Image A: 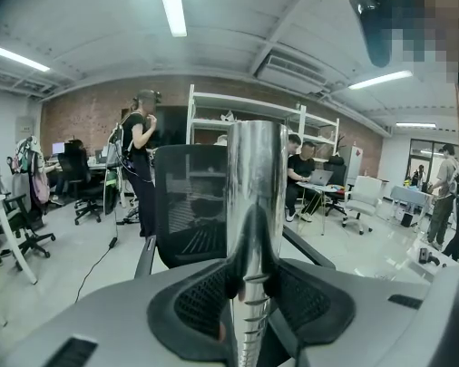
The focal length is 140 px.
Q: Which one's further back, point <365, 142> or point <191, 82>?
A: Point <365, 142>
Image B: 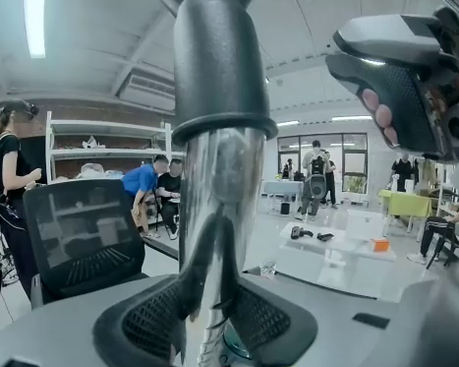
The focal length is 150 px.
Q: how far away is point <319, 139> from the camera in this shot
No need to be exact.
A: About 539 cm
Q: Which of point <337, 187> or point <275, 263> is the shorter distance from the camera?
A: Point <275, 263>
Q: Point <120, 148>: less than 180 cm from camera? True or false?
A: False
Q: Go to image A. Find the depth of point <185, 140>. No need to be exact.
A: About 242 cm
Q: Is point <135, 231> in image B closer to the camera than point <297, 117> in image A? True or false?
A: True
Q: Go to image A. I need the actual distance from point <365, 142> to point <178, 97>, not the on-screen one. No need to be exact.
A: About 587 cm
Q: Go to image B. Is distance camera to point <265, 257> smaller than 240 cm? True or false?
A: True
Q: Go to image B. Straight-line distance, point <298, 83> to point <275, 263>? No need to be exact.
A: About 363 cm
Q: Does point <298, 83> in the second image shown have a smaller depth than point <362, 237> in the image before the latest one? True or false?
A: False
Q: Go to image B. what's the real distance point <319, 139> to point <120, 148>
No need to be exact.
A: About 631 cm
